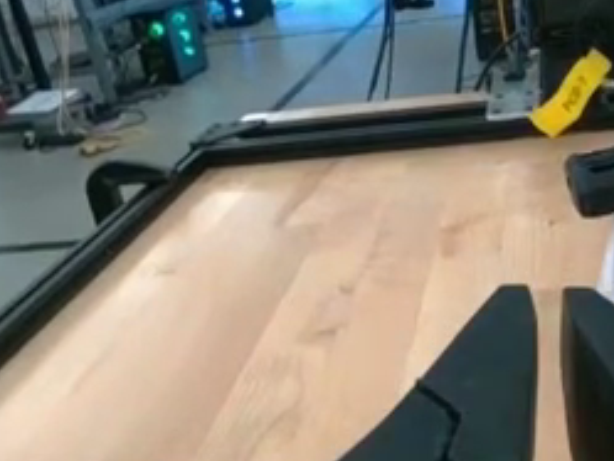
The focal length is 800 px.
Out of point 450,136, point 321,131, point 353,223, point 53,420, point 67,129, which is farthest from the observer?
point 67,129

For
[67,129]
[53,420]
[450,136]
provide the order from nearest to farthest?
[53,420], [450,136], [67,129]

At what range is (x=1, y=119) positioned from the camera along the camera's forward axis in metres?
4.153

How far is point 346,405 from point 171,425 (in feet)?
0.301

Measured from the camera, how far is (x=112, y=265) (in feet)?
2.117

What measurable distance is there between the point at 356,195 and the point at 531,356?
0.599 m

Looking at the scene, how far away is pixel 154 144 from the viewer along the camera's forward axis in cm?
345.7

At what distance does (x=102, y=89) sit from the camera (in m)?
4.088

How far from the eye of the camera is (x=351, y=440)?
0.393 metres

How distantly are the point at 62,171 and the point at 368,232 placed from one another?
3286mm

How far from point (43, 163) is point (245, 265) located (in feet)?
11.398

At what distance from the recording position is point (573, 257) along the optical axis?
0.502 m

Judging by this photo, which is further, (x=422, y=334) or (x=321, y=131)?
(x=321, y=131)

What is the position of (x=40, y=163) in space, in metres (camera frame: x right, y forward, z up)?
(-1.157, 3.881, 0.305)

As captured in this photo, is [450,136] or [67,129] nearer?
[450,136]

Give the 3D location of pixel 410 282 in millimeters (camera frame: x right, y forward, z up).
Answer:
(69, 523, -34)

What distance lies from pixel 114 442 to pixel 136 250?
0.814ft

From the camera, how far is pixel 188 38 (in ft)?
14.518

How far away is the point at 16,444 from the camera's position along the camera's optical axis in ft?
1.504

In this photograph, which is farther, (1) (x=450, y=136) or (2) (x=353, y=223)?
(1) (x=450, y=136)

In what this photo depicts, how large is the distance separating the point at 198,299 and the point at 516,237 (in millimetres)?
220

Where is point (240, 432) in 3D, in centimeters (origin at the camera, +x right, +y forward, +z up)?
(-3.1, 42.1, -10.1)

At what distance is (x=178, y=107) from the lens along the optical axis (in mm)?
3895
